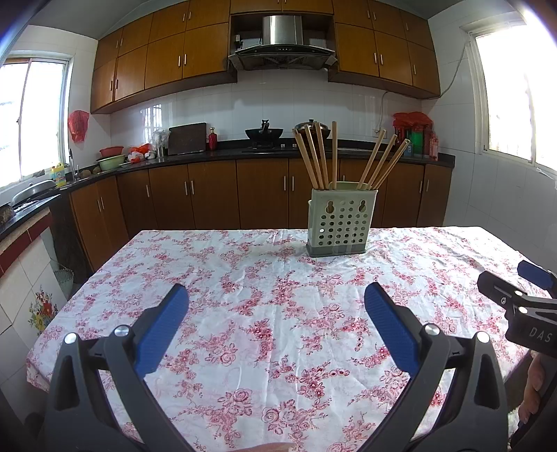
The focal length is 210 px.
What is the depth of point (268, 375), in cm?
19.2
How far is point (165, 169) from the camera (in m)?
1.45
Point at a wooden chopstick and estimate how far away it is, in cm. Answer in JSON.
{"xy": [296, 135], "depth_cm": 30.0}
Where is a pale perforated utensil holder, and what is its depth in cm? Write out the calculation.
Location: (339, 218)
Edge pixels: (340, 254), (343, 181)
Apparent size = sqrt((343 - 340)**2 + (254 - 181)**2) = 73 px
Actual size ~ 15.1 cm
Depth = focal length * actual size / apparent size = 210 * 15.1 / 73 = 43.4 cm
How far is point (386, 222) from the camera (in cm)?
162.7
